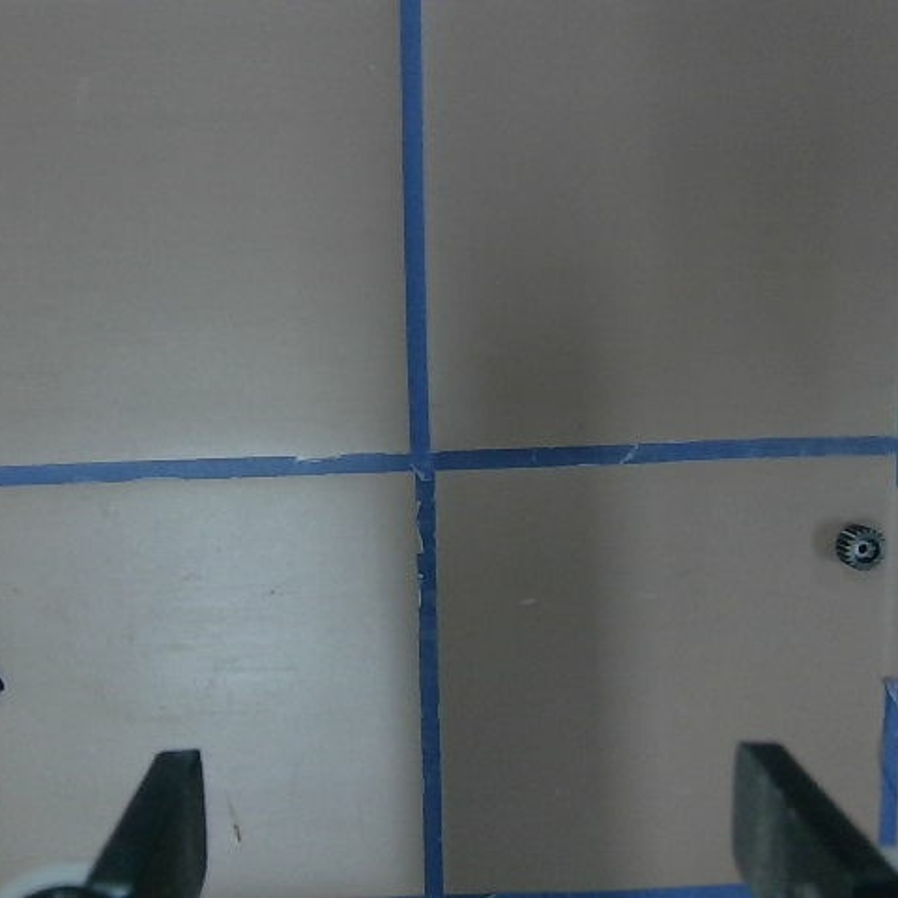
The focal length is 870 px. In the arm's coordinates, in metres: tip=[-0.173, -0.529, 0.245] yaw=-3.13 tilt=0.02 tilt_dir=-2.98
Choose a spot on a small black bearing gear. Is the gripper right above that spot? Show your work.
Small black bearing gear: at (859, 543)
Where the gripper would land: (413, 506)
Error right in the image ≈ 0.222 m
Error up in the image ≈ -0.022 m
Image right, in the arm's axes = (cos(yaw), sin(yaw)) = (cos(-3.13), sin(-3.13)) = (-1.000, -0.012)
Image up, in the arm's axes = (-sin(yaw), cos(yaw)) = (0.012, -1.000)
Move = error right · image right + error up · image up = 0.222 · (-1.000, -0.012) + (-0.022) · (0.012, -1.000) = (-0.222, 0.019) m
New position = tip + move = (-0.173, -0.529) + (-0.222, 0.019) = (-0.395, -0.510) m
Distance to move = √((-0.222)² + 0.019²) = 0.223 m
Lined up (within 0.02 m)? 0.223 ≥ 0.02, so no
